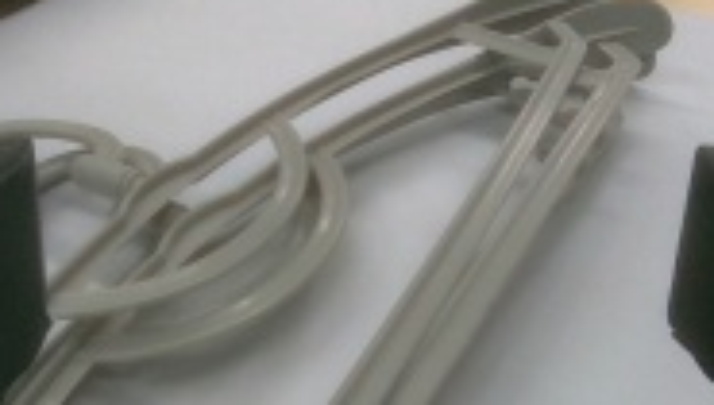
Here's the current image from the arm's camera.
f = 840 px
distance camera the point at 557,144
Reply in plain English.
The scene depth at the point at 557,144 is 0.295 meters.
Please report the distance between the lens and the point at 407,102. Reply in plain English.
From where the picture was taken, the point at 407,102 is about 0.348 meters away.
Is distance camera to the point at 596,9 smaller than 0.2 meters? (Y/N)
N
What depth would a depth sensor at the camera report for the point at 650,67? Reply in plain English.
Along the camera's viewing axis, the point at 650,67 is 0.383 meters out.
